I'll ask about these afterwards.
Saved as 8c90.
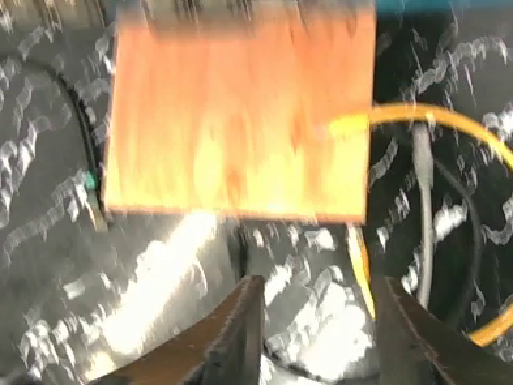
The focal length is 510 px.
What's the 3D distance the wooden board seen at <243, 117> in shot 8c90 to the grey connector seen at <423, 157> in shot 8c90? 15.1 cm
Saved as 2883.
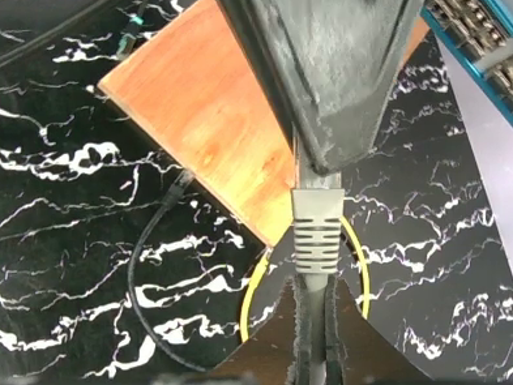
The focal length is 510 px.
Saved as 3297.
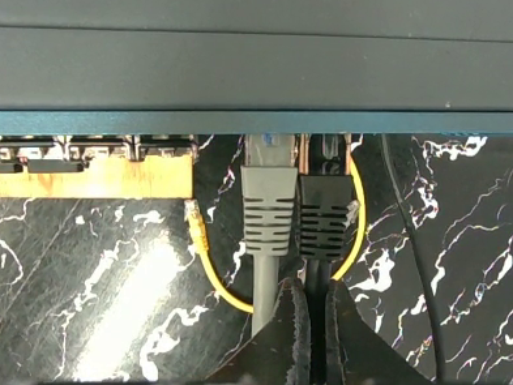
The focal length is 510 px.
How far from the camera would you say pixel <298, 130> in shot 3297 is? 11.5 cm
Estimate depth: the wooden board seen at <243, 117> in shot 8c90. 43.3 cm
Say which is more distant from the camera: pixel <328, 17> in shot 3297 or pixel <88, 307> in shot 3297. pixel <88, 307> in shot 3297
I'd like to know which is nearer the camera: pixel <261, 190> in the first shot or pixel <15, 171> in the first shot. pixel <261, 190> in the first shot
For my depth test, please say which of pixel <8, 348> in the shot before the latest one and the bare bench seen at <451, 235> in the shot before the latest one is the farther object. the bare bench seen at <451, 235> in the shot before the latest one
